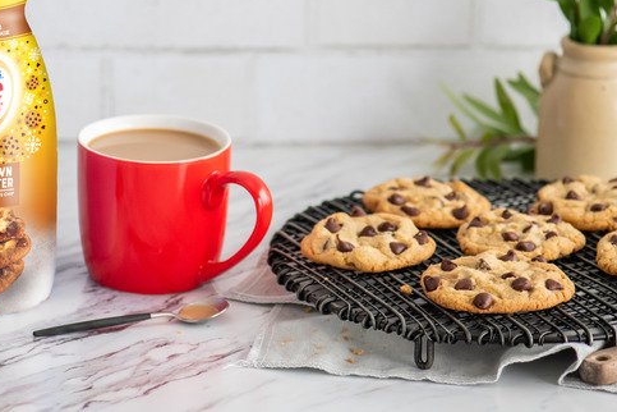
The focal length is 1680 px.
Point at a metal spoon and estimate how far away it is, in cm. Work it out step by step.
Position in the image: (182, 315)
Edge pixels: (33, 333), (225, 305)
Apparent size = sqrt((225 - 33)^2 + (333 - 305)^2) = 194 px
Real size: about 11.7 cm
Distance from the camera = focal length * real size / apparent size = 1680 * 11.7 / 194 = 101.3 cm
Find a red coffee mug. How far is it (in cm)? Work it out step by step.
Position in the image: (160, 210)
Edge pixels: (81, 202), (270, 220)
Apparent size = sqrt((270 - 81)^2 + (220 - 202)^2) = 190 px
Real size: about 11.5 cm
Distance from the camera = focal length * real size / apparent size = 1680 * 11.5 / 190 = 101.7 cm
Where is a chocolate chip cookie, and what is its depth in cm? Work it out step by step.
Position in the image: (496, 284)
Edge pixels: (422, 282), (574, 288)
Apparent size = sqrt((574 - 422)^2 + (288 - 282)^2) = 152 px
Real size: about 8.6 cm
Distance from the camera = focal length * real size / apparent size = 1680 * 8.6 / 152 = 95.1 cm
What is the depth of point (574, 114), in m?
1.177
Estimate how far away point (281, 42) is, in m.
1.316
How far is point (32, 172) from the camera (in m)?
0.979
